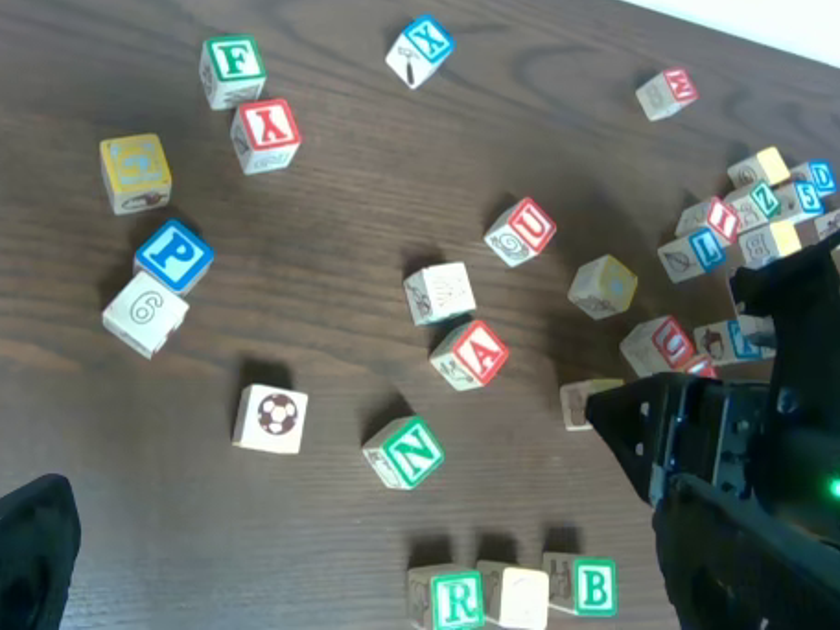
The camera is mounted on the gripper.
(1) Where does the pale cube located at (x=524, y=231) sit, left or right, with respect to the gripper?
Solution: right
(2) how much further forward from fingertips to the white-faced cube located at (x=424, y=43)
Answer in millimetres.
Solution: approx. 371 mm
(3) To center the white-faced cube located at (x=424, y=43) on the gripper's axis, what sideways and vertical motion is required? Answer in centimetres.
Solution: right 4.2 cm, up 5.0 cm
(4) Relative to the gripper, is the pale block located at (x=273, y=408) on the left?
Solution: yes
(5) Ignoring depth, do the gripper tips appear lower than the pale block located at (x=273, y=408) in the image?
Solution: yes
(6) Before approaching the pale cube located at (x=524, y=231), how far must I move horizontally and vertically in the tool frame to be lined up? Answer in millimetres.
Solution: right 106 mm, down 61 mm
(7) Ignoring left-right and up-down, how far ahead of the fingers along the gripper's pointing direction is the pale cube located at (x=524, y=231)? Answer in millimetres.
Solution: approx. 303 mm
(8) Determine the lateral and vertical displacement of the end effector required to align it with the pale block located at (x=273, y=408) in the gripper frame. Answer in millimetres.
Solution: left 45 mm, down 111 mm
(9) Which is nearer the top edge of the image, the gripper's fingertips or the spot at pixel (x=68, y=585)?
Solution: the gripper's fingertips
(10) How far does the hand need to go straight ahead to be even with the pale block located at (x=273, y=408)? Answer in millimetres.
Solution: approx. 178 mm
